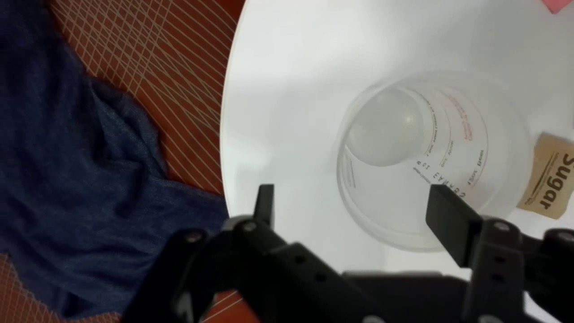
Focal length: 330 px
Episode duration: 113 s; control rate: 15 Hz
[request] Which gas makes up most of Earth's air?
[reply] Nitrogen
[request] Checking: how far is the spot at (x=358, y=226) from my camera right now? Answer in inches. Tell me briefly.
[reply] Estimated at 11.4 inches.
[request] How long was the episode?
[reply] The episode lasted 113 s.
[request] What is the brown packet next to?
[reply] The brown packet is next to the clear plastic container on the white surface.
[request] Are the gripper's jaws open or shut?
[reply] Open
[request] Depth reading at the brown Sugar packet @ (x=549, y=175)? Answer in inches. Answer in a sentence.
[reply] I'd say 10.4 inches.
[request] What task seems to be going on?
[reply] Picking up a clear plastic container
